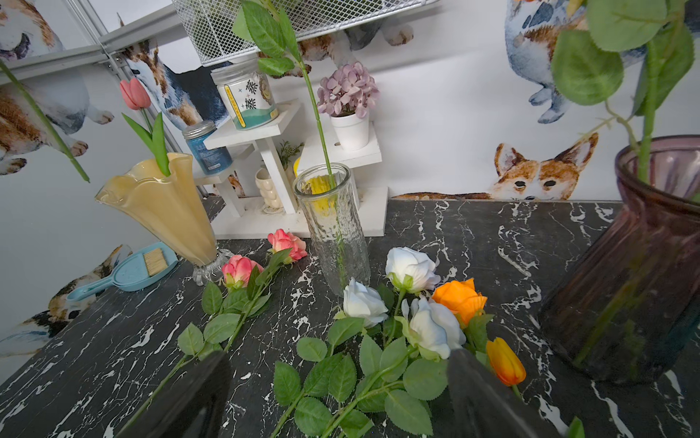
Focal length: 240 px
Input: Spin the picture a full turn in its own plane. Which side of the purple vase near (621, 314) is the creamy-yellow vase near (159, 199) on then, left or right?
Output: Left.
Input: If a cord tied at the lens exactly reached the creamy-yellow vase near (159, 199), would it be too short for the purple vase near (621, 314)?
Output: No.
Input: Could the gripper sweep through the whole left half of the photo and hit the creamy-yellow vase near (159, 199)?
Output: Yes.
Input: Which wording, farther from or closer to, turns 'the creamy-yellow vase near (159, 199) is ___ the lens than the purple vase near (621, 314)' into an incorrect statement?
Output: Closer to.
